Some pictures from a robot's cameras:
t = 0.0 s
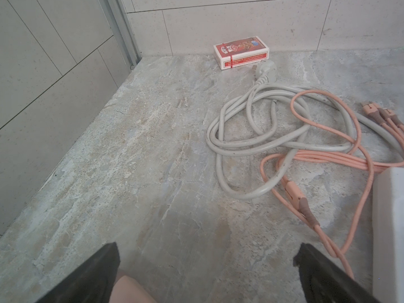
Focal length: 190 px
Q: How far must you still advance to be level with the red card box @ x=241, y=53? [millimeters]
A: 303
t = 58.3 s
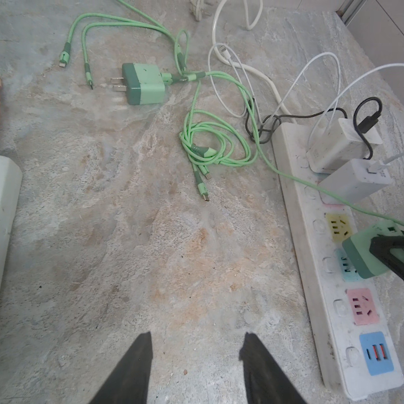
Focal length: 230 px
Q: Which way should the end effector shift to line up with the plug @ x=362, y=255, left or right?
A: right
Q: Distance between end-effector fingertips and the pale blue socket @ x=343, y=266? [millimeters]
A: 237
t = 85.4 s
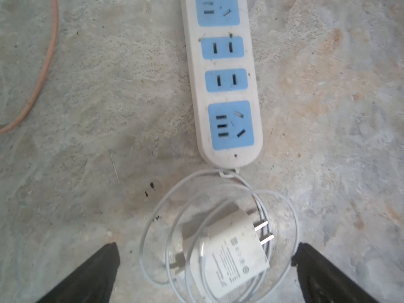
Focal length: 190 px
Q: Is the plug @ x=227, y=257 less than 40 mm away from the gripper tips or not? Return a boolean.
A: False
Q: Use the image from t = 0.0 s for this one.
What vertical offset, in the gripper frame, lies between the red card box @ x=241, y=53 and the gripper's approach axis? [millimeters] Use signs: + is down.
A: -71
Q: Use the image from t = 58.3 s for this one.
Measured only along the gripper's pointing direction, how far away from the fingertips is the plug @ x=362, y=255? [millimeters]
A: 123
